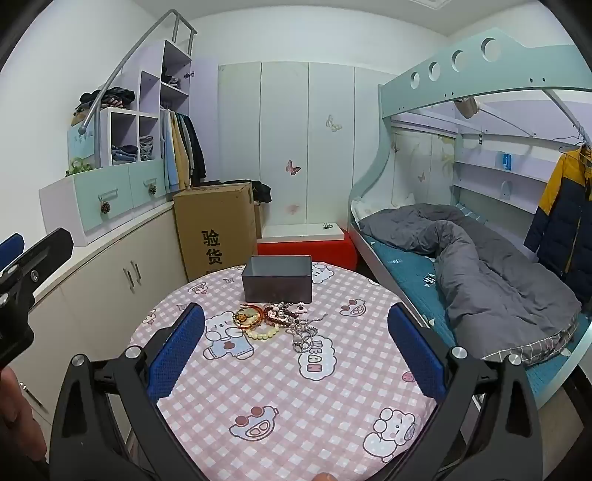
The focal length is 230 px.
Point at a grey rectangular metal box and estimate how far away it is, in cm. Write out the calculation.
Position in the image: (270, 278)
Edges: (242, 279), (311, 279)
Span in the image = 311 - 242 = 69 px
Physical span ≈ 14.0 cm
Depth = focal length * physical span / span in the image = 230 * 14.0 / 69 = 46.7 cm
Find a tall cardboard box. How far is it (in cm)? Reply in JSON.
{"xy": [214, 218], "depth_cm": 123.6}
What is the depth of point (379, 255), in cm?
135.1
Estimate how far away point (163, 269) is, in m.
1.10
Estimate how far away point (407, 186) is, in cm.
191.0
